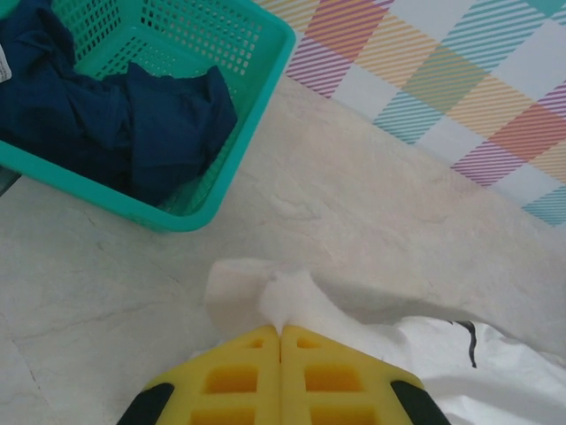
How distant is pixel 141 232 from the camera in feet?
1.229

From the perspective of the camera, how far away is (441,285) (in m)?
0.496

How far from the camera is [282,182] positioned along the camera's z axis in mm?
477

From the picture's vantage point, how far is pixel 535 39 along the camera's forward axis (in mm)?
449

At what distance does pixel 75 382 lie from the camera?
0.295 metres

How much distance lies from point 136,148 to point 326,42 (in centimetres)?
34.3

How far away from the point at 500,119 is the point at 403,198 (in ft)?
0.652

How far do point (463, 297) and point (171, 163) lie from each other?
443 mm

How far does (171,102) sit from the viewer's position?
39.9 cm

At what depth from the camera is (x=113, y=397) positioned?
0.299m

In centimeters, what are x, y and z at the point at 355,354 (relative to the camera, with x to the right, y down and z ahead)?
(1.6, 3.0, 7.3)

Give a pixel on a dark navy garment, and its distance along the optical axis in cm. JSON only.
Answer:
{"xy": [133, 124], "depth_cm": 35.4}

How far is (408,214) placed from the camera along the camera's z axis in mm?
538

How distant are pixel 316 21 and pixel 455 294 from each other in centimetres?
44.6

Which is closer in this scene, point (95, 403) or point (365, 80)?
point (95, 403)

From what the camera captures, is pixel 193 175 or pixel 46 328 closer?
pixel 46 328

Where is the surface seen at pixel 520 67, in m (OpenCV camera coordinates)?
(0.339, -0.204, 0.480)

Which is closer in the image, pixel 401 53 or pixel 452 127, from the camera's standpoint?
pixel 401 53
